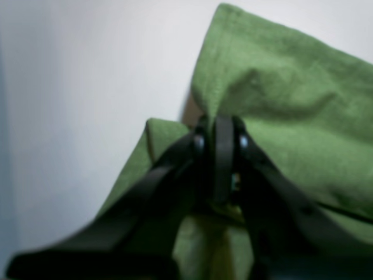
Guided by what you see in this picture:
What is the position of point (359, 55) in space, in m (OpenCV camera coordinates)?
(0.127, -0.063, 0.140)

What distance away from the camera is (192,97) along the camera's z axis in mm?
139

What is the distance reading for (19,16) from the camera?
18.0 centimetres

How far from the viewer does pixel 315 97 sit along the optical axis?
0.131m

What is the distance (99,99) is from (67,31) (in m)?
0.060

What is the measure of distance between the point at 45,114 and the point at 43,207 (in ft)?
0.217

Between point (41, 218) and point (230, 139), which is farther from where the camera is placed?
point (41, 218)

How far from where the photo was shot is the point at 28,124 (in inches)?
6.63

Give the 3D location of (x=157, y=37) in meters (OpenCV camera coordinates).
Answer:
(-0.021, -0.078, 0.166)

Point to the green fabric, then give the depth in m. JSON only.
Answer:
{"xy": [331, 135], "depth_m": 0.130}

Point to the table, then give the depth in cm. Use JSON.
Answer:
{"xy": [78, 78], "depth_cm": 16.9}

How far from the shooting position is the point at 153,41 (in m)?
0.166

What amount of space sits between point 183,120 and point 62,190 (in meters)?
0.097

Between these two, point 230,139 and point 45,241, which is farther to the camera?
point 45,241

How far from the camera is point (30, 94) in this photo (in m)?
0.171

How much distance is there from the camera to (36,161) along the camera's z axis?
16.4cm

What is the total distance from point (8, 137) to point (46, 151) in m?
0.030

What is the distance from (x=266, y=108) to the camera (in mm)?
133
